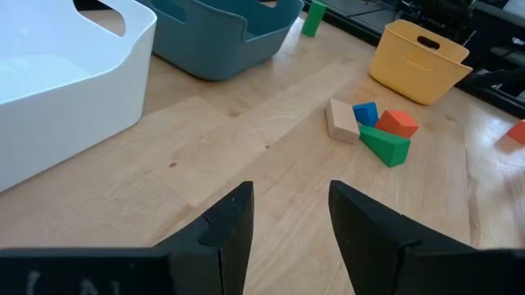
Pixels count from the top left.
Input: Does the tan block at (x=343, y=128) lie within 7.4 cm of the gripper's fingertips in a direct line? Yes or no?
Output: No.
Input: In this view, are the fingertips located to the right of the red-orange block at (x=396, y=122)? Yes or no?
Output: No.
Input: Does the blue block at (x=365, y=111) need moving right or left to be centred horizontally in the frame?
Output: Left.
